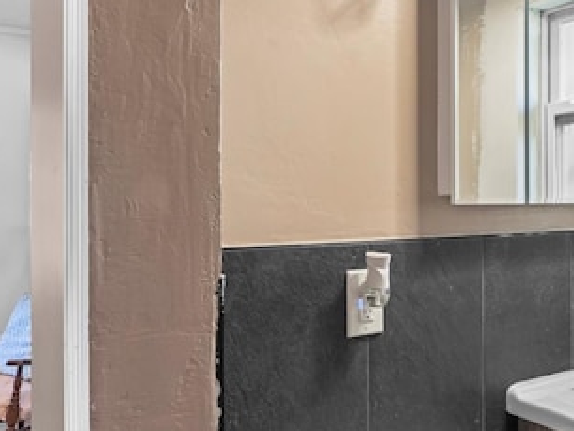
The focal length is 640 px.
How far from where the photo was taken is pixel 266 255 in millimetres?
1288

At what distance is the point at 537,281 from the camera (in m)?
1.63

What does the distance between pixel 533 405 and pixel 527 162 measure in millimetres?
599

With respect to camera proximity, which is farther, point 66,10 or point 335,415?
point 335,415

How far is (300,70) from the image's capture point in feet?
4.37

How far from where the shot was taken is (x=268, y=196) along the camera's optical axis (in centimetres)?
130

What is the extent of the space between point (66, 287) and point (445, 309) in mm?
1146

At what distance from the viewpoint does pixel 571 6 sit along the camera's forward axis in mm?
1665

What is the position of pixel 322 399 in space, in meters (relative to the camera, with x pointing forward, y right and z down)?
(1.35, 0.08, 0.38)

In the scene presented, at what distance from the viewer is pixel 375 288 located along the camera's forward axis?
1344 millimetres

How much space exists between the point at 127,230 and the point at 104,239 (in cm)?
2

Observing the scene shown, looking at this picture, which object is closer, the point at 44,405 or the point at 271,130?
the point at 44,405

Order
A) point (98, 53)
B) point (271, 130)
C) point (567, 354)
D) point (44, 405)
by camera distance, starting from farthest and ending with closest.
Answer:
point (567, 354)
point (271, 130)
point (44, 405)
point (98, 53)

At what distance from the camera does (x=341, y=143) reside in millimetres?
1386

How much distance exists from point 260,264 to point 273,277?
4 centimetres

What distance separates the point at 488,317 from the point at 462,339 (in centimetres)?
10

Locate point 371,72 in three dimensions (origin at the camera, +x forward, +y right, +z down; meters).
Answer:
(1.41, 0.19, -0.32)

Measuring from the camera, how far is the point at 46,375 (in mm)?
546

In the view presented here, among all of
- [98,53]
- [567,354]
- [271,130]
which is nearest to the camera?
[98,53]

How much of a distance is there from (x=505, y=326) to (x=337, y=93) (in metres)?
0.72

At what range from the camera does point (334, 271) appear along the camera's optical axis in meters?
1.35

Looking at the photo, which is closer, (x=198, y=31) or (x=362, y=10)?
(x=198, y=31)

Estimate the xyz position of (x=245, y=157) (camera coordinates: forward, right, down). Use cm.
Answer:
(128, -8, -11)
